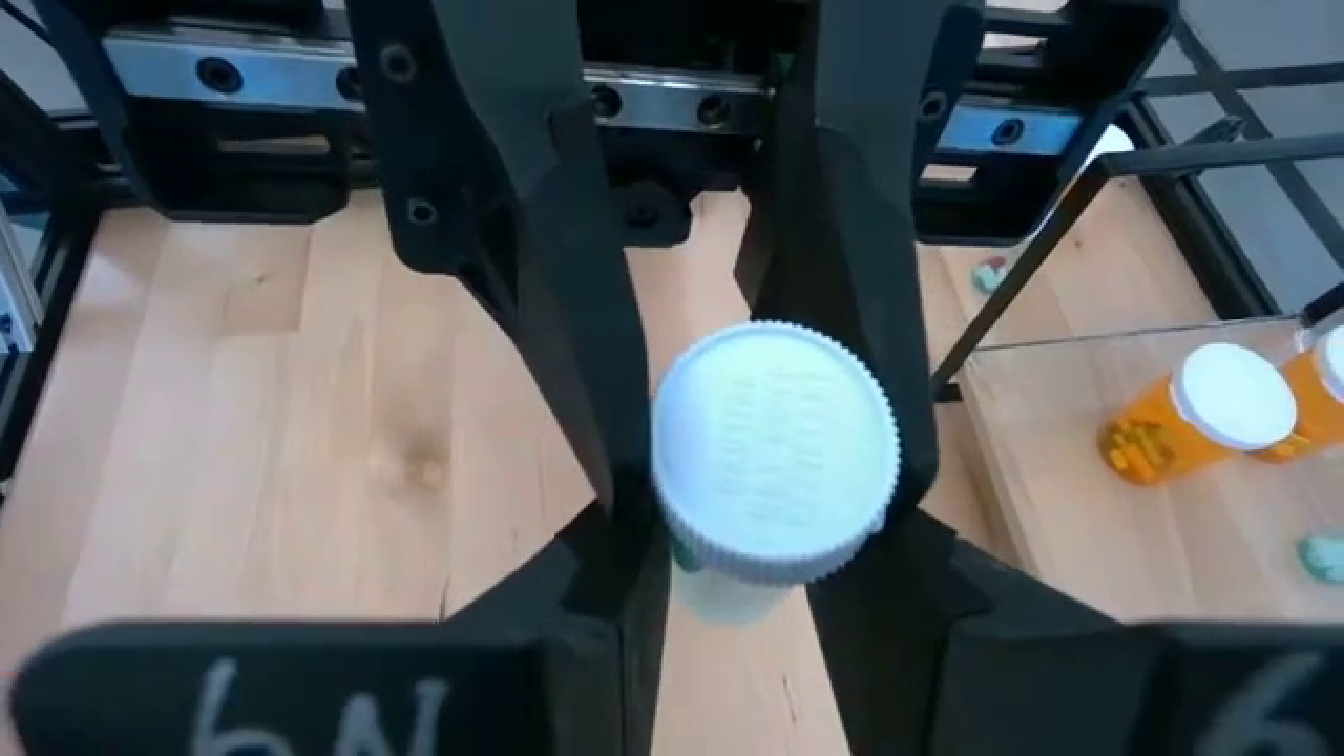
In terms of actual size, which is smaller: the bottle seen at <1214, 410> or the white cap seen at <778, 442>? white cap
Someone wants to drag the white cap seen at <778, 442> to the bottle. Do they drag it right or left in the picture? right
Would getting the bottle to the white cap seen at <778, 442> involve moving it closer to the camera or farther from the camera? closer
